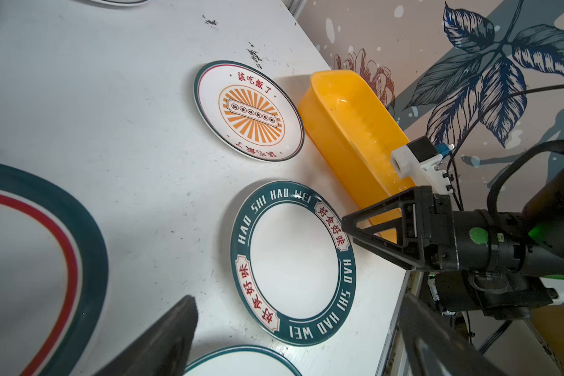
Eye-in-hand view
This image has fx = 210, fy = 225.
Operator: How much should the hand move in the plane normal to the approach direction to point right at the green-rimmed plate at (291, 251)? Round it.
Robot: left by 1 centimetre / down by 11 centimetres
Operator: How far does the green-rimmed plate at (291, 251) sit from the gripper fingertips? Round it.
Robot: approx 18 centimetres
